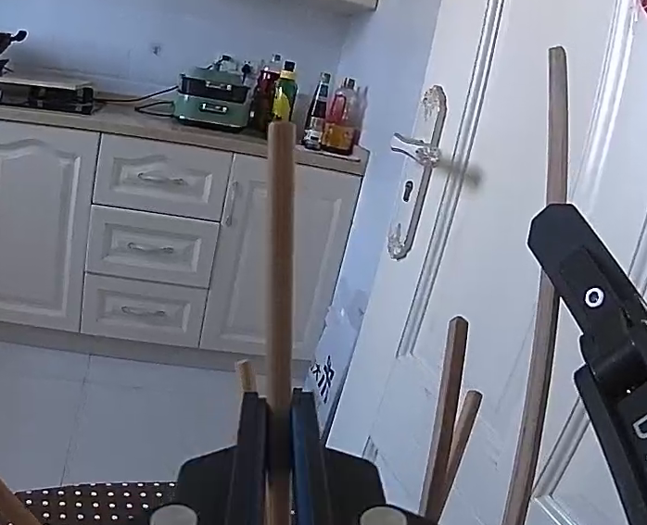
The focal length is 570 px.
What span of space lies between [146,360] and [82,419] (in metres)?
0.39

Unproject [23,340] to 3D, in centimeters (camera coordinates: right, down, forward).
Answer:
(-96.1, 25.0, 166.1)

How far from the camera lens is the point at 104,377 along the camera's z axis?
1.64 meters

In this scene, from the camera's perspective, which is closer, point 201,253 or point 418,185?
point 418,185

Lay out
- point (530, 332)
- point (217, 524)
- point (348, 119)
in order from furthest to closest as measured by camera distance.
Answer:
1. point (348, 119)
2. point (530, 332)
3. point (217, 524)

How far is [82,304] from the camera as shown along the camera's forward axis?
168.0 cm

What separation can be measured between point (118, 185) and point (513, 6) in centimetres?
126.6

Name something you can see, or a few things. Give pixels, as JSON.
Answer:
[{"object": "upright chopstick", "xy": [279, 270]}]

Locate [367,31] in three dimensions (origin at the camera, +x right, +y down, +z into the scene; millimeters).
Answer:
(161, -799, 1882)

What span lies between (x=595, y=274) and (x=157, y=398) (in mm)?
1628

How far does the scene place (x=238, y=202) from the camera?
1682 mm

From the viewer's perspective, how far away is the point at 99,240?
1.62 m

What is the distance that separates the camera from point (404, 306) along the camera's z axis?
2.576 ft

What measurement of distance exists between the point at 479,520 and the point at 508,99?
19.09 inches

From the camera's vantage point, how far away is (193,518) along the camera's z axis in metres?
0.07

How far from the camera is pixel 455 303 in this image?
701 mm

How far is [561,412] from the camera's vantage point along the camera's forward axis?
1.684 feet

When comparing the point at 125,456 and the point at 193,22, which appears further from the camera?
the point at 193,22
